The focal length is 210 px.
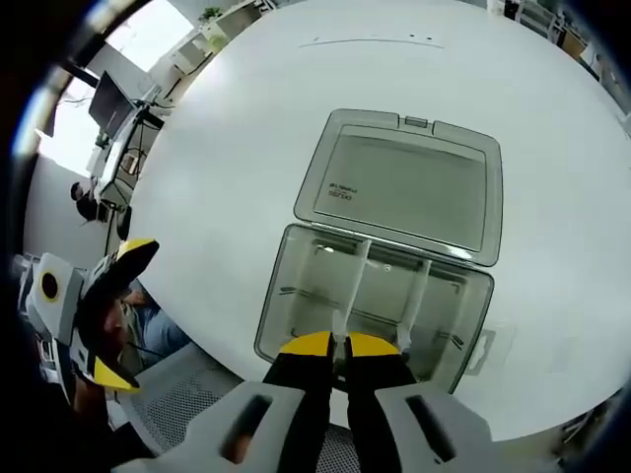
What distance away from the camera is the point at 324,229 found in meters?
0.157

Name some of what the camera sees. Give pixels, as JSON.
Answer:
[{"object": "clear plastic box", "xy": [280, 304]}, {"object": "thin clear divider", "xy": [352, 276]}]

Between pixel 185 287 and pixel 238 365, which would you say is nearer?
pixel 238 365

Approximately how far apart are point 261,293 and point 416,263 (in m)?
0.158

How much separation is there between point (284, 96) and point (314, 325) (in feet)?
1.049

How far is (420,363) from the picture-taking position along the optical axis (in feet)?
0.503

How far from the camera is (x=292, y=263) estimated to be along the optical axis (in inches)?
6.96

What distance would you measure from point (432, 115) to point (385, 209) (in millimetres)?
146

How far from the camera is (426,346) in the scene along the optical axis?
0.155 metres

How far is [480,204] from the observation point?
0.438ft

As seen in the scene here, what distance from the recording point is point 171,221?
289mm

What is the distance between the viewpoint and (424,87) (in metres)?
0.198

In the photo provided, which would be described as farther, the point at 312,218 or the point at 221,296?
the point at 221,296

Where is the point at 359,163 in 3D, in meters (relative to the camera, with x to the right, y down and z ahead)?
(0.024, -0.068, 0.172)

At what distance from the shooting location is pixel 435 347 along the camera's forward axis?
6.01 inches

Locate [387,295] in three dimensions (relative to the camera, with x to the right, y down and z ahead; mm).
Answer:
(49, 48, 174)

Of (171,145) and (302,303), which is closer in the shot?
(302,303)

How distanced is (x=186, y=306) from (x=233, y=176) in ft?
0.665
